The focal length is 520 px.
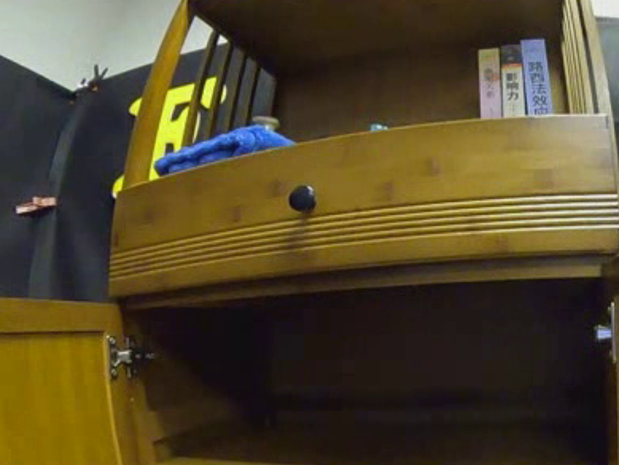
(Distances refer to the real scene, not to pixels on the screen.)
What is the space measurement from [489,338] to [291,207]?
18.73 inches

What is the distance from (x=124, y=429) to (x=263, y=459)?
18.7 cm

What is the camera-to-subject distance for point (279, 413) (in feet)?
2.930

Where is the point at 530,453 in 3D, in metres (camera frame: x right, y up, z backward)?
(0.248, -0.290, -0.496)

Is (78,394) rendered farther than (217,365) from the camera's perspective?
No

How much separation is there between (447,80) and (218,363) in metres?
0.687

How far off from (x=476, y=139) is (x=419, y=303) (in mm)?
456

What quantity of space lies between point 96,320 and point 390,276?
0.354 meters

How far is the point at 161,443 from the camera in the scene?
0.622m

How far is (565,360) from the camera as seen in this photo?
71.8cm

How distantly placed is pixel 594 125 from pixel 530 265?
167 mm

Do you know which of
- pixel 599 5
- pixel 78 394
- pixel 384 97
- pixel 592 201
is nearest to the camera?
pixel 592 201

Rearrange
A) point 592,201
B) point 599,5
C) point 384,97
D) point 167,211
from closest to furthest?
point 592,201
point 167,211
point 384,97
point 599,5

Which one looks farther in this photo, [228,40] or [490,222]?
[228,40]

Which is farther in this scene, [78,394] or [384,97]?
[384,97]

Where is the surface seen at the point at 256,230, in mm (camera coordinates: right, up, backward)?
(-55, 4, -530)

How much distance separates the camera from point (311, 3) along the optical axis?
81.0 cm

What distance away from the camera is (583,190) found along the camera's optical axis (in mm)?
402

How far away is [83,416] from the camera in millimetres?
510

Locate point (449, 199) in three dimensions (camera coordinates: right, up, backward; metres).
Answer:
(0.124, 0.035, -0.451)

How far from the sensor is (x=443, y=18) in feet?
2.713

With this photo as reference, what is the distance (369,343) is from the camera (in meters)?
0.860

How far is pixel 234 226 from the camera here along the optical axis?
544mm
